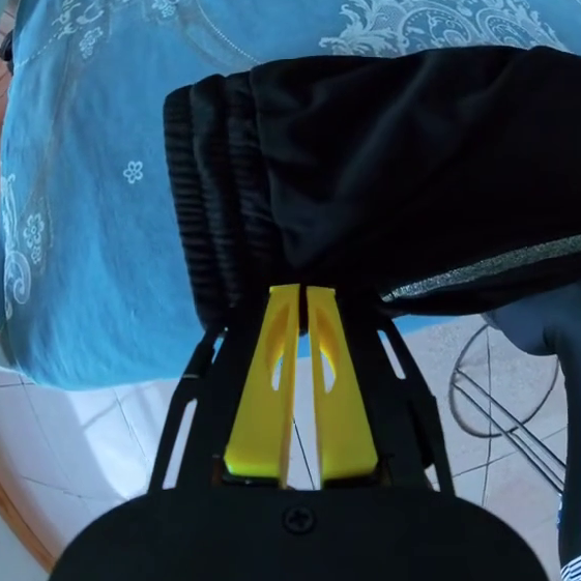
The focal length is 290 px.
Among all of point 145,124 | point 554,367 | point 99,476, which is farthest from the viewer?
point 99,476

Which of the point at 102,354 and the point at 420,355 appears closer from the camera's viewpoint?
the point at 102,354

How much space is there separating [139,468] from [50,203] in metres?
1.610

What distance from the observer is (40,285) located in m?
0.359

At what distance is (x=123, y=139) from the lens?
0.338 m

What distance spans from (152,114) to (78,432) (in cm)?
189.4

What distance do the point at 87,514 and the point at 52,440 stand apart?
25.82 inches

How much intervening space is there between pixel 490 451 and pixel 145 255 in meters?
1.671

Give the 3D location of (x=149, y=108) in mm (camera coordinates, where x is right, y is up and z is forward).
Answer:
(-195, 252, 333)

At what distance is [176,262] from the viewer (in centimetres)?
34.2

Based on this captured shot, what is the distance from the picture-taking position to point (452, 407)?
1115mm

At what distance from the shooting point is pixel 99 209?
13.59 inches

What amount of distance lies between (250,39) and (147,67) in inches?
6.13

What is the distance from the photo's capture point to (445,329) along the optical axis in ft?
3.521

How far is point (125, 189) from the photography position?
1.120 ft

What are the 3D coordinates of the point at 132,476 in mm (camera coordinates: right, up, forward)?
(-953, -1093, 1369)

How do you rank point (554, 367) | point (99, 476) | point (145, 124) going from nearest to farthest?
1. point (145, 124)
2. point (554, 367)
3. point (99, 476)

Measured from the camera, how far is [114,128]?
338 millimetres

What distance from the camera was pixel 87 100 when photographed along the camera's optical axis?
337 millimetres

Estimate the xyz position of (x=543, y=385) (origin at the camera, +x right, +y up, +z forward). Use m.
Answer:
(1.245, -0.460, 1.058)

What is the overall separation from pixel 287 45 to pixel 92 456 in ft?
6.952

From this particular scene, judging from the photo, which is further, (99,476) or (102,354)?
(99,476)

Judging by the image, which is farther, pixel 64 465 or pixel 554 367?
pixel 64 465
